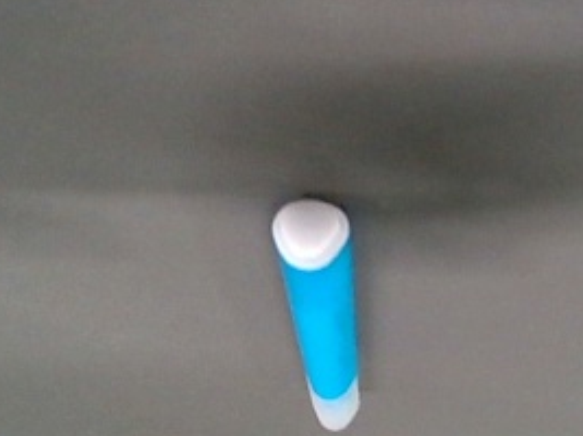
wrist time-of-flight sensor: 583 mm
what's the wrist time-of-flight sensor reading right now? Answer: it reads 583 mm
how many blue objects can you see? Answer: there's just one blue object.
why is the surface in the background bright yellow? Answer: it isn't yellow, the background is a dull grey.
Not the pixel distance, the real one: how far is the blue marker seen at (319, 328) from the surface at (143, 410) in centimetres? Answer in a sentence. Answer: I'd say 14.4 centimetres.
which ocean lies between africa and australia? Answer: the indian ocean lies between them.
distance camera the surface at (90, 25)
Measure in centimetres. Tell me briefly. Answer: Roughly 13.2 centimetres.
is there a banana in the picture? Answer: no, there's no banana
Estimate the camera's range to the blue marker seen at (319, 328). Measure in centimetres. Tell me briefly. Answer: Approximately 19.7 centimetres.
